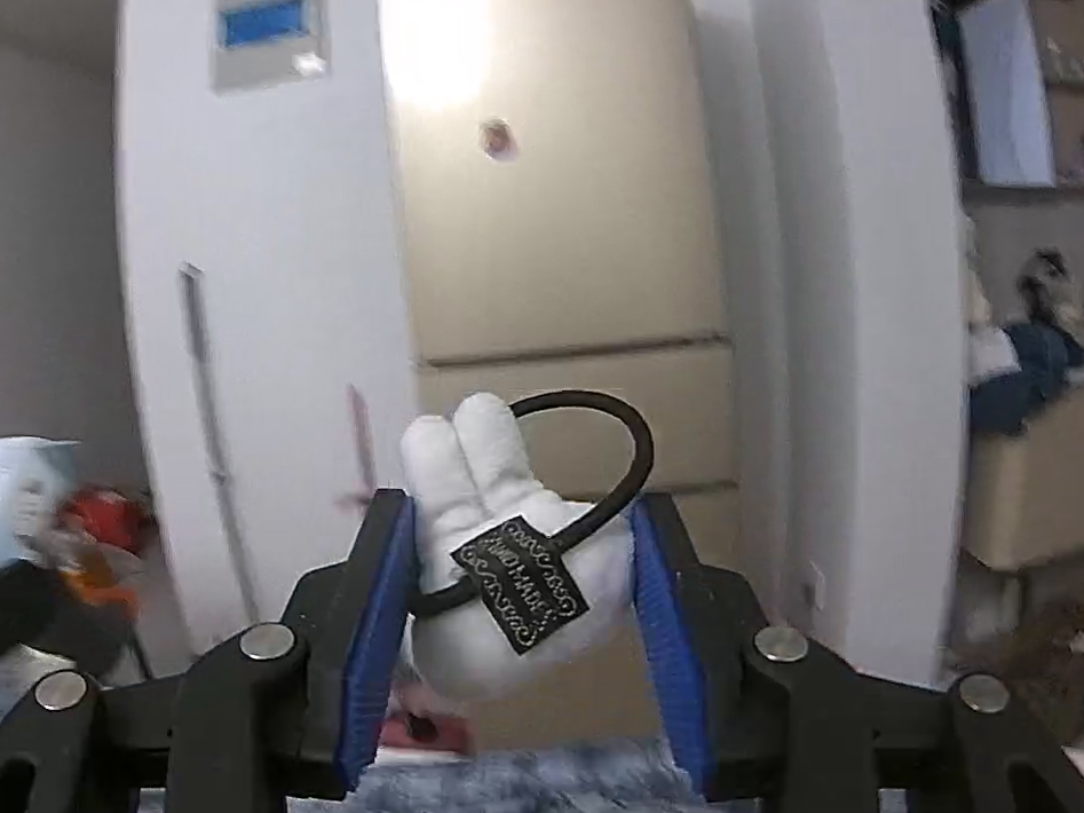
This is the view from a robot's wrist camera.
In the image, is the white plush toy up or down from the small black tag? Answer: up
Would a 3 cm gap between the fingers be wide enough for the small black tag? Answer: yes
